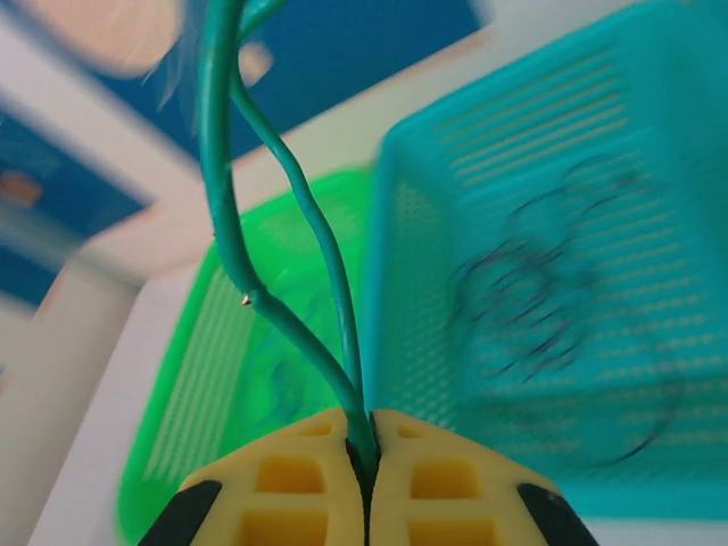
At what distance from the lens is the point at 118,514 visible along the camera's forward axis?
1.319 ft

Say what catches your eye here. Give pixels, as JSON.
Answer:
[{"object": "green wire", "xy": [217, 171]}]

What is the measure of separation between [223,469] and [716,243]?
362mm

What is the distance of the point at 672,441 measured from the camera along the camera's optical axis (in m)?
0.271

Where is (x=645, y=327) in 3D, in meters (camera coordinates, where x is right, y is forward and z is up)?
(0.200, 0.313, -0.038)

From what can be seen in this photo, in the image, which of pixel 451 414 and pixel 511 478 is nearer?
pixel 511 478

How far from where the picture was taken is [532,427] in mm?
322

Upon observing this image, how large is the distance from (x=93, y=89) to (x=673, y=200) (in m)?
0.608

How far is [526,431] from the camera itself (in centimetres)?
32.4

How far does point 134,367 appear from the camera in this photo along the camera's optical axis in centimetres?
73.1

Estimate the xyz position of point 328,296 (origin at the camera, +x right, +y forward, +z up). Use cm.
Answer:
(-4.0, 52.8, -2.7)

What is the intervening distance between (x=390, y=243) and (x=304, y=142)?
0.770 ft

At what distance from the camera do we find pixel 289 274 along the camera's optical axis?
59.4 centimetres

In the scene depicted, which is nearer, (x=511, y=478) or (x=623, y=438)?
(x=511, y=478)

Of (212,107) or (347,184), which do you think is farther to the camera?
(347,184)

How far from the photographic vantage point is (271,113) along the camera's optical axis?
51.4 cm

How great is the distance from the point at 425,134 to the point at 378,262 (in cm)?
15.4

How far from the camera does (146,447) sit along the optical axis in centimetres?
43.8
